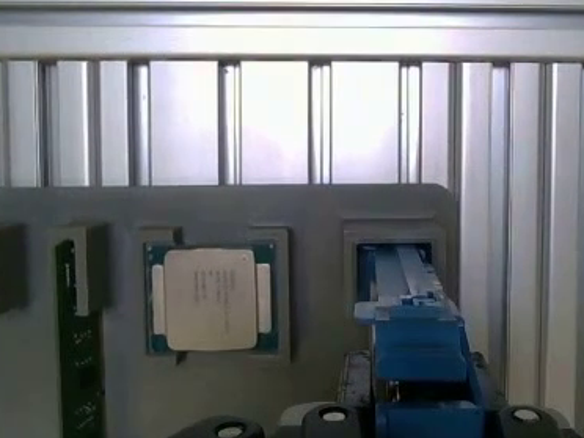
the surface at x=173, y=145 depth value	27.4 cm.
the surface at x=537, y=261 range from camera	26.4 cm.
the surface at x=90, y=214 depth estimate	27.5 cm.
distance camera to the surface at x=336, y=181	26.9 cm.
